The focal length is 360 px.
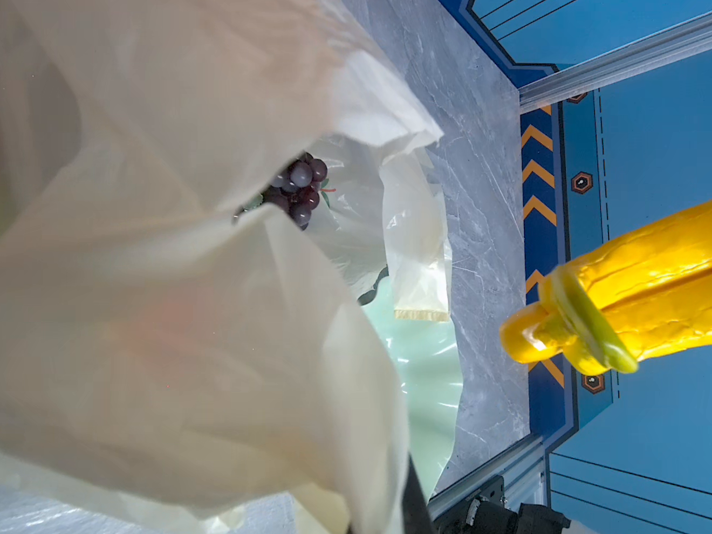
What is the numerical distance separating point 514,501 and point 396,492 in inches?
29.13

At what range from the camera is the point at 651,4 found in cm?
57.4

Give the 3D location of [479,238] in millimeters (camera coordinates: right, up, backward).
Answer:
(219, 48, -623)

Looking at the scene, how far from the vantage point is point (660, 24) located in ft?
2.01

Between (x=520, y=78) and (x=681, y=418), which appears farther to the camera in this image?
(x=520, y=78)

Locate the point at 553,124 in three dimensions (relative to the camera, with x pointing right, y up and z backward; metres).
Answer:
(0.461, 0.310, -0.799)

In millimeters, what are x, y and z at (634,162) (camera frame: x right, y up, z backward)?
(561, 197, -676)

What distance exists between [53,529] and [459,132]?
2.026 feet

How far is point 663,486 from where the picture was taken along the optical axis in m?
0.61

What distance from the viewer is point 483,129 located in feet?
2.15

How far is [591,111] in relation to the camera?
0.74m

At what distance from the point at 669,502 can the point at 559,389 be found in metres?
0.24

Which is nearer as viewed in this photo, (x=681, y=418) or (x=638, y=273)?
(x=638, y=273)

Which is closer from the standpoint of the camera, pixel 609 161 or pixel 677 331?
pixel 677 331

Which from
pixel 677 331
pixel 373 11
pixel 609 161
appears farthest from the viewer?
pixel 609 161

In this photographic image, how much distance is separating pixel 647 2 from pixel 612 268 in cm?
67.7

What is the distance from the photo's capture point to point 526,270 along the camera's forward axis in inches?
32.39

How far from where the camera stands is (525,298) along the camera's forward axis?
0.75 metres

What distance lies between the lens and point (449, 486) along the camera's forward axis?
0.52m

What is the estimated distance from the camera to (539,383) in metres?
0.77

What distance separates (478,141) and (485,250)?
0.18 m

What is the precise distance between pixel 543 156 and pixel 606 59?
210 mm

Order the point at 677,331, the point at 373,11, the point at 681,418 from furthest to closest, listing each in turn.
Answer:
the point at 681,418
the point at 373,11
the point at 677,331
